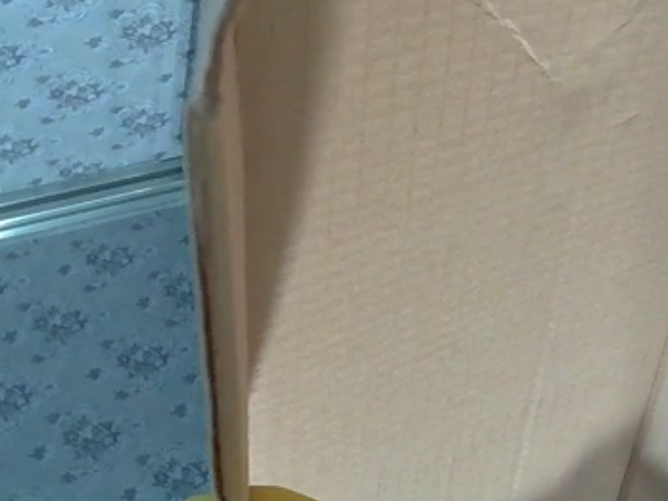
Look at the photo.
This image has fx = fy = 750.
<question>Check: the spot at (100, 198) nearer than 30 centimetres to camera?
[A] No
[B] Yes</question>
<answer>A</answer>
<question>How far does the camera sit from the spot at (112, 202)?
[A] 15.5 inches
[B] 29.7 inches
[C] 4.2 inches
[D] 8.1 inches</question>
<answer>B</answer>
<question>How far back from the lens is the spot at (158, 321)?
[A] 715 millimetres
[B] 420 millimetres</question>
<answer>A</answer>
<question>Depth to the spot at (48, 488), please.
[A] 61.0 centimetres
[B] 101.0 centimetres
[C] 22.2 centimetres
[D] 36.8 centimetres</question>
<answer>A</answer>
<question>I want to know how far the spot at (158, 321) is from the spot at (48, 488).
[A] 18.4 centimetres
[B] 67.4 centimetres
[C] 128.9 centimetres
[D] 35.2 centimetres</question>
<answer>A</answer>
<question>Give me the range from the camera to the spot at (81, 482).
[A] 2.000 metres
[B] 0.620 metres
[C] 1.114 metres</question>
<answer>B</answer>
